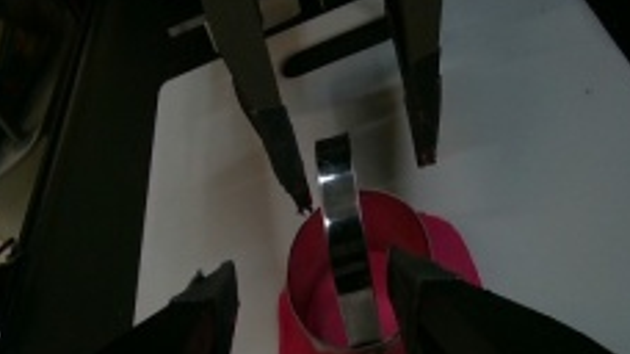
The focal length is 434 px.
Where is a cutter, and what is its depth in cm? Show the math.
Location: (343, 247)
Endpoints: (330, 243), (362, 238)
Size in the image = √((362 − 330)² + (243 − 238)²) = 32 px
Real size ≈ 1.0 cm
Depth = focal length × real size / size in the image = 434 × 1.0 / 32 = 13.6 cm
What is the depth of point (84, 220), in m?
0.30
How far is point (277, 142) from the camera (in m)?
0.19
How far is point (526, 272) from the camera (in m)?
0.19
